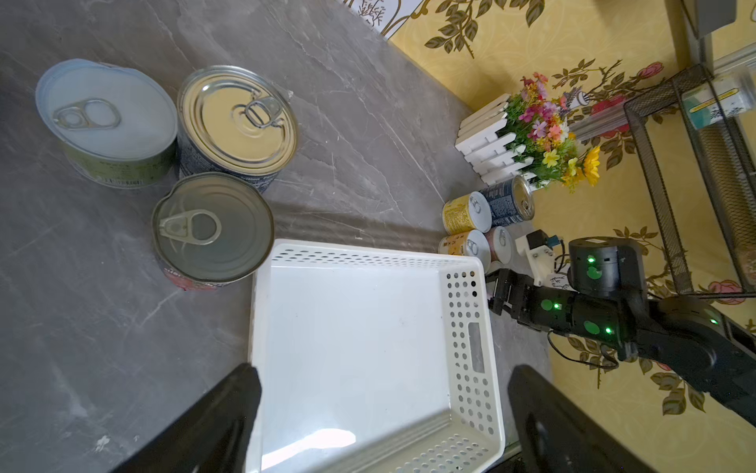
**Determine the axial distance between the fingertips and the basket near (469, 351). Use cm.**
23.0 cm

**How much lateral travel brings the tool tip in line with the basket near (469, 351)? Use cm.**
14.3 cm to the right

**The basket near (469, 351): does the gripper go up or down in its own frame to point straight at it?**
down

